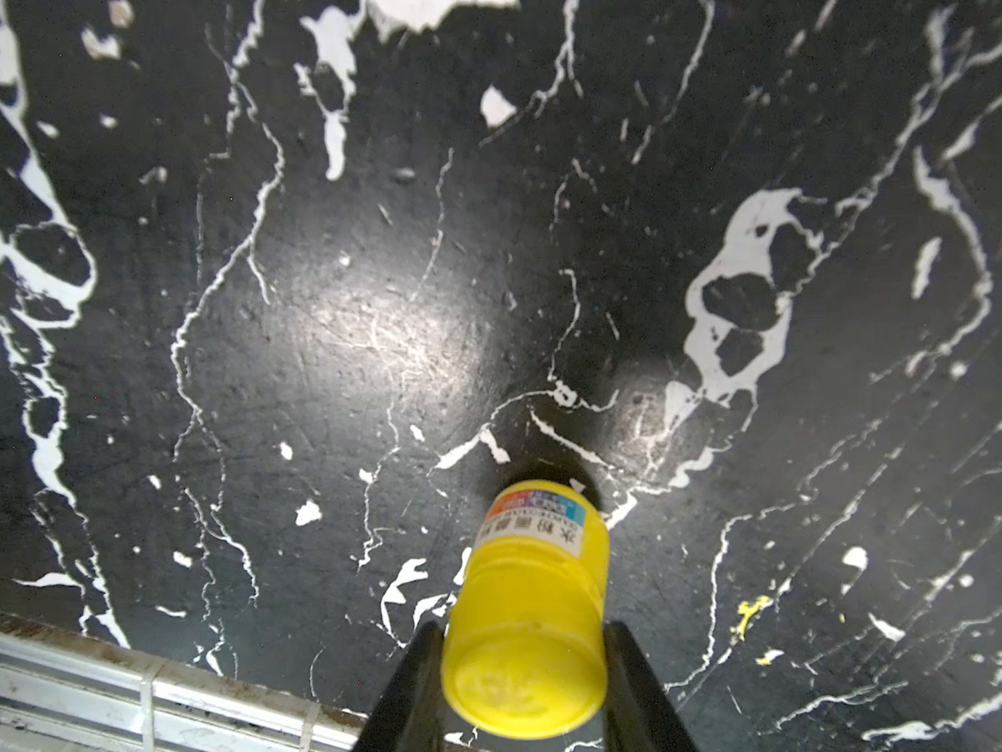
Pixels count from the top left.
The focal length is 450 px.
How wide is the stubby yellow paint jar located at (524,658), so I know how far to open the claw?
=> 2.9 cm.
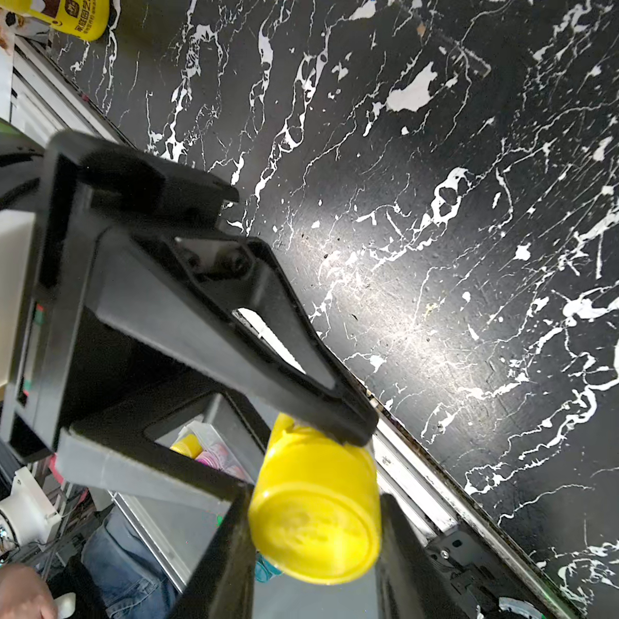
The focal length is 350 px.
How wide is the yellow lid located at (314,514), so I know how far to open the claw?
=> 2.9 cm.
